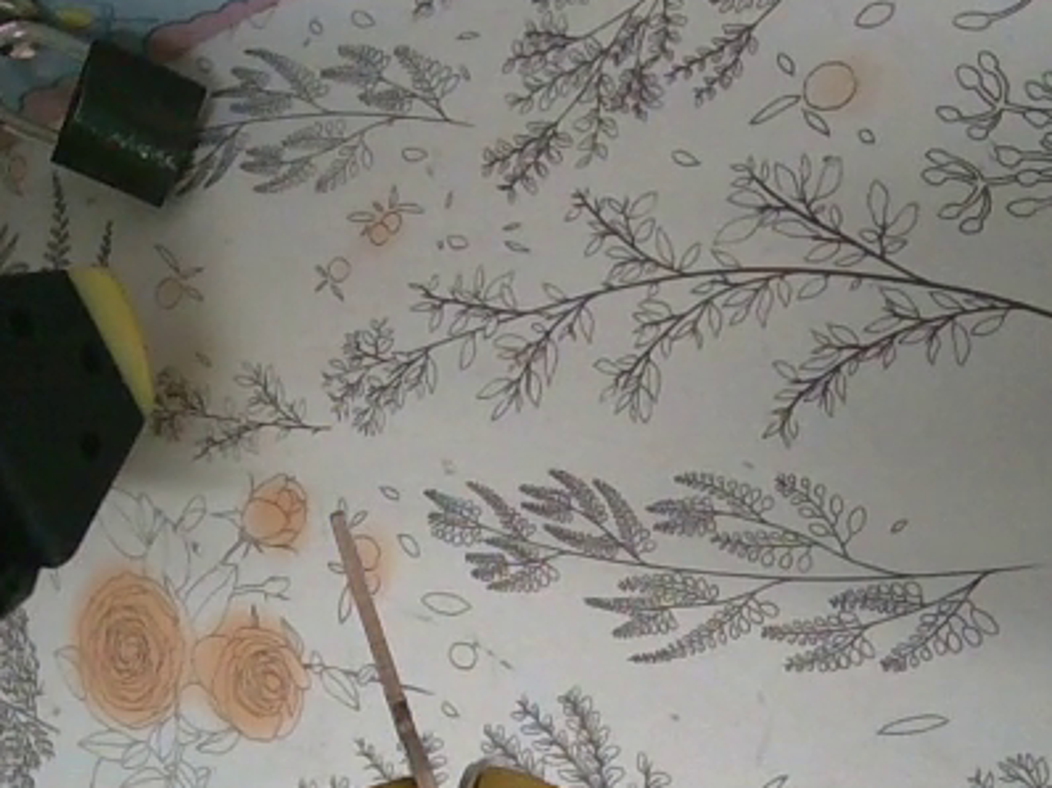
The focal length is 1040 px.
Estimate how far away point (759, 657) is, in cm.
18.4
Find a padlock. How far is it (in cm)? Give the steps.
Location: (125, 136)
Opposite edges: (58, 164), (109, 42)
Apparent span = √((109 - 58)² + (164 - 42)²) = 132 px
True span ≈ 3.1 cm
Depth = focal length × true span / apparent span = 1040 × 3.1 / 132 = 24.4 cm
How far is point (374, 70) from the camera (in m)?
0.234
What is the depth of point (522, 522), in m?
0.209
